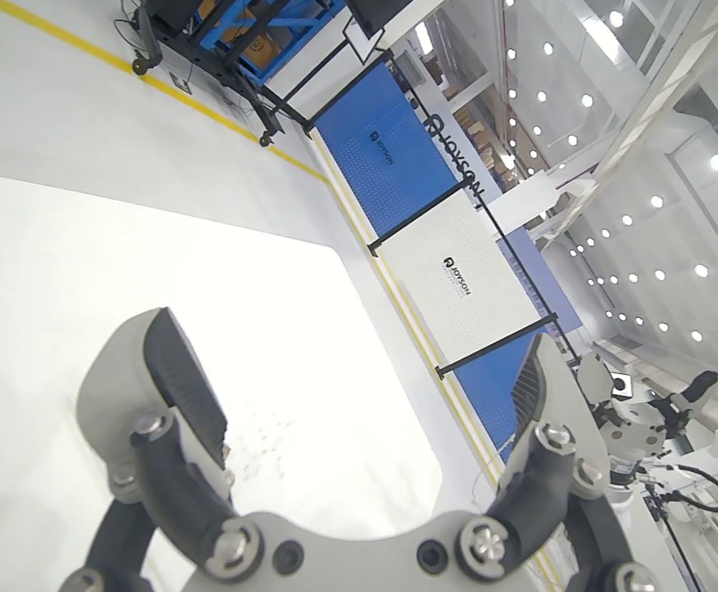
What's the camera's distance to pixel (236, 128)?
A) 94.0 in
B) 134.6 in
A) 94.0 in
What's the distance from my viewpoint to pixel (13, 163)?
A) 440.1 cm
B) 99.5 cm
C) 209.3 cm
B) 99.5 cm
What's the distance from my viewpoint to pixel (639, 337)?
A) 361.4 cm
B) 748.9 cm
B) 748.9 cm
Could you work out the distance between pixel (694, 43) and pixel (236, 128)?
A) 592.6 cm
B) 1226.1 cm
A) 592.6 cm
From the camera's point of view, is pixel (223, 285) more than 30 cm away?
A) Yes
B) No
A) Yes
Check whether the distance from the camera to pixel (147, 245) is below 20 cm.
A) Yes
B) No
B) No
